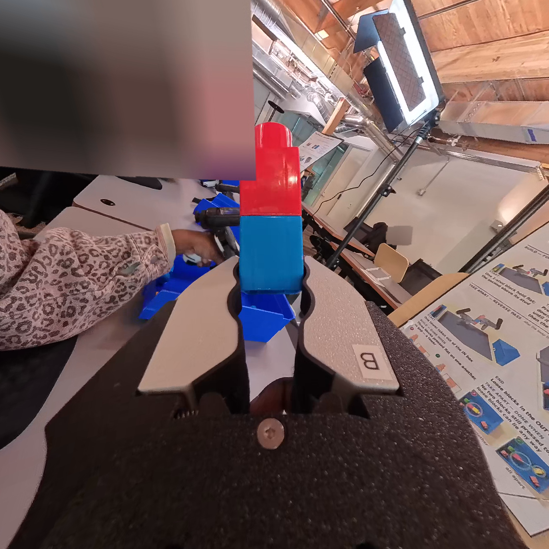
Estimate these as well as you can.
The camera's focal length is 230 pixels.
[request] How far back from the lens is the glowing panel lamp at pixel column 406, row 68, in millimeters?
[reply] approx. 584mm
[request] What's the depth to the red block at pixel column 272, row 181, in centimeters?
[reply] approx. 11.7cm
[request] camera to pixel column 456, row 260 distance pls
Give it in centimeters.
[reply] approx. 422.1cm
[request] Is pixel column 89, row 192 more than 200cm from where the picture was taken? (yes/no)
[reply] no
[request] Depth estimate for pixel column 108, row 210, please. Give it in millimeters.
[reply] approx. 632mm
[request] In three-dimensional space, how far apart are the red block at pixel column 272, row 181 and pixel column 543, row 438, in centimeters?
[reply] approx. 46.5cm
